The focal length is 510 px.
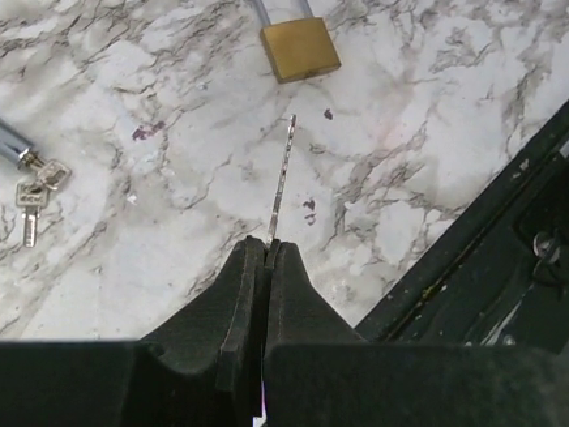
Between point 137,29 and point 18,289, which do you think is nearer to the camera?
point 18,289

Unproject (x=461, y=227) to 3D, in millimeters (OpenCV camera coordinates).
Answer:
(154, 12, 444)

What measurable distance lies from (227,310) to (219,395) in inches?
1.52

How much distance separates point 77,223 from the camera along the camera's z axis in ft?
1.097

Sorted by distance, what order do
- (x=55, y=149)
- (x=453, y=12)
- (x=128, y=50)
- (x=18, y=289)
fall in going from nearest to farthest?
(x=18, y=289)
(x=55, y=149)
(x=128, y=50)
(x=453, y=12)

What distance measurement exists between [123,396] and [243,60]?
0.388 m

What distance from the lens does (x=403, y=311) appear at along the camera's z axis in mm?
410

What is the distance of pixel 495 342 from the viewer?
0.428 m

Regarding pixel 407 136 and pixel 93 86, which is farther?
pixel 407 136

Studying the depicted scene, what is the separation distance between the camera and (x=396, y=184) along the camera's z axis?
1.404 ft

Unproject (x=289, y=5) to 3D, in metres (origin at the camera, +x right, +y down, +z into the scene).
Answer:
(0.004, -0.176, 0.425)

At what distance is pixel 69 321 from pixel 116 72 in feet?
0.567

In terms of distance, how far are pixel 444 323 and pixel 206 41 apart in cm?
29.5

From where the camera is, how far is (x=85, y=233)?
335mm

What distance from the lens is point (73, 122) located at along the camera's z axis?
34.5 cm

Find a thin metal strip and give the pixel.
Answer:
(283, 175)

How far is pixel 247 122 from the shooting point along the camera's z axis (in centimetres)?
39.0

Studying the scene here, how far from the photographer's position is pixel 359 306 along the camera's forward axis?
395 mm
